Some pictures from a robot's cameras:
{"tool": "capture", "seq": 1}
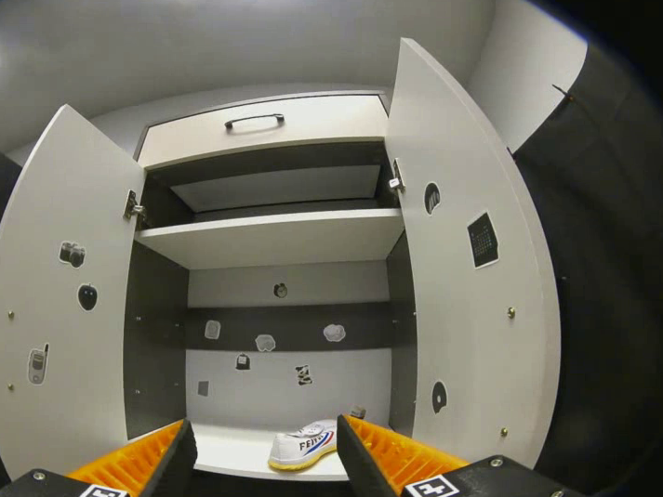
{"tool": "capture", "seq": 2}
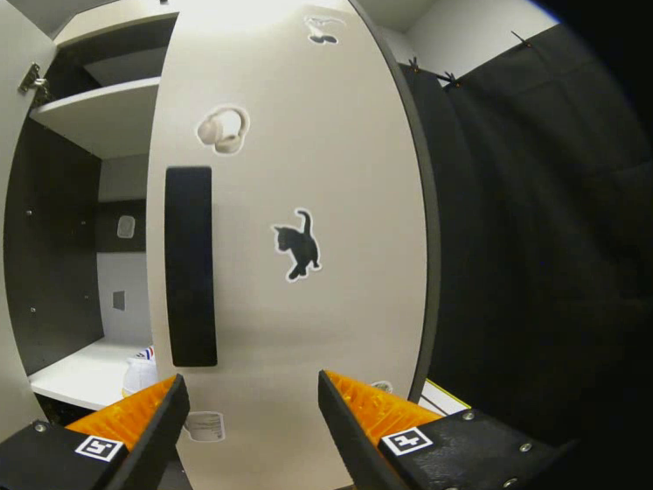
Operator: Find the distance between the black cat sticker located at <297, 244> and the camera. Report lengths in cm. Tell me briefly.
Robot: The camera is 21.1 cm from the black cat sticker located at <297, 244>.
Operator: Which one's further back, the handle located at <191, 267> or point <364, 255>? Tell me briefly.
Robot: My answer is point <364, 255>.
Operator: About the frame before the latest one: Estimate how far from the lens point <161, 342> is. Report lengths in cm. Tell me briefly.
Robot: It's roughly 57.1 cm from the lens.
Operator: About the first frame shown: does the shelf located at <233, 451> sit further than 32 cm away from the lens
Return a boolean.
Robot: true
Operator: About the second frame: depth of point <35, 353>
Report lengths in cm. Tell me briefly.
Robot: Looks like 21.7 cm.
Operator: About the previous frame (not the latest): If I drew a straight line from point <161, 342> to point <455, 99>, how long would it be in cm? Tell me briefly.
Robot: 73.5 cm or so.
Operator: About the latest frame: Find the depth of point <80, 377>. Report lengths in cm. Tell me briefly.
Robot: Its depth is about 25.8 cm.
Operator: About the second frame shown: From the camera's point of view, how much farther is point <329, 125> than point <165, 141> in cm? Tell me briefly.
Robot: 5.3 cm, approximately.
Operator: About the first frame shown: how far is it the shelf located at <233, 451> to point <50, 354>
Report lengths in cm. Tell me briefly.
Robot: Approximately 42.3 cm.
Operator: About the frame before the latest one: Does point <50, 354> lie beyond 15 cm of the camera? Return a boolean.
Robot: true
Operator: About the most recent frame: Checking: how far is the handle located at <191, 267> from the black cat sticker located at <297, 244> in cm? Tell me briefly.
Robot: Close to 8.7 cm.
